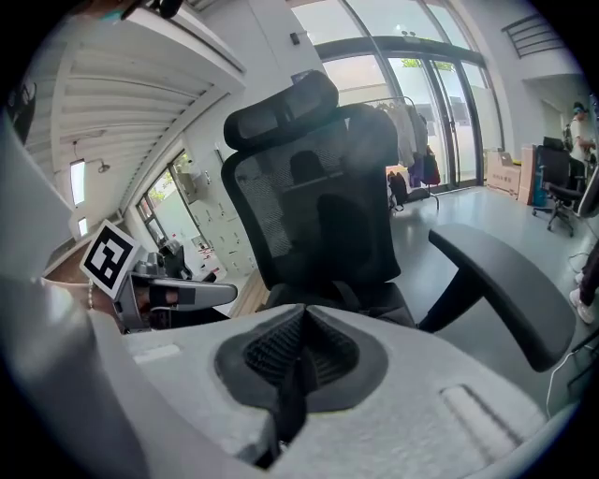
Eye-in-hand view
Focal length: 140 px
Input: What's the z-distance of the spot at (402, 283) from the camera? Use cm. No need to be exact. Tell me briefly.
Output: The estimated depth of the spot at (402, 283) from the camera is 108 cm.
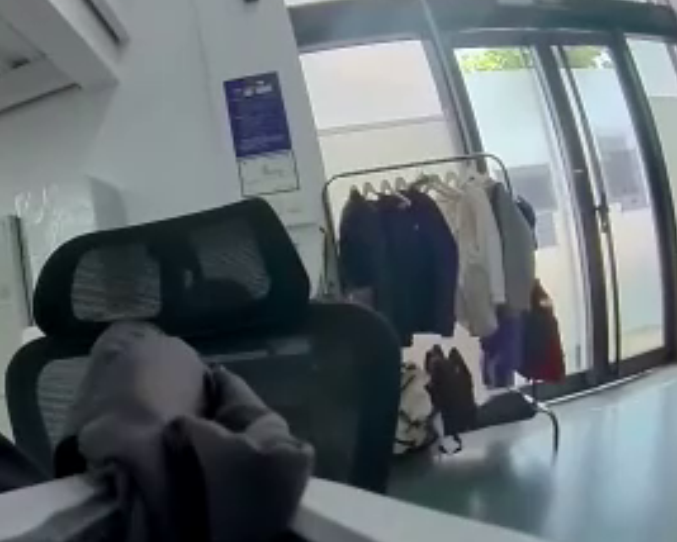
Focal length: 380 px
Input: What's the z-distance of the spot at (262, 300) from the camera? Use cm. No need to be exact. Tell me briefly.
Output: The estimated depth of the spot at (262, 300) from the camera is 45 cm.
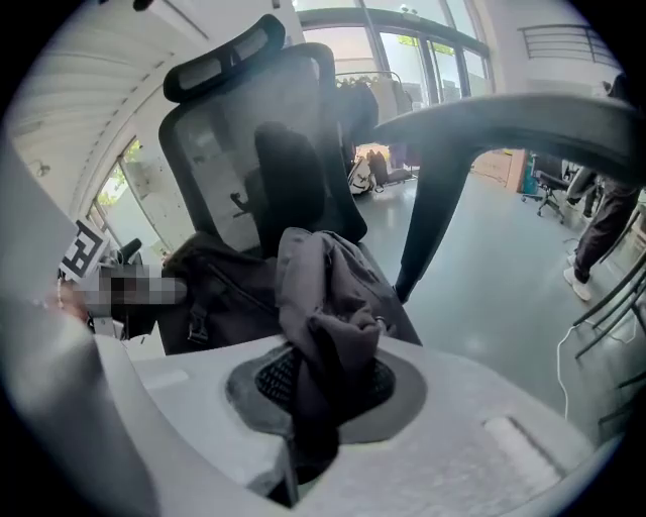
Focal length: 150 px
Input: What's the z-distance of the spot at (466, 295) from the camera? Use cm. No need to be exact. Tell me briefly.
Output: The estimated depth of the spot at (466, 295) from the camera is 67 cm.
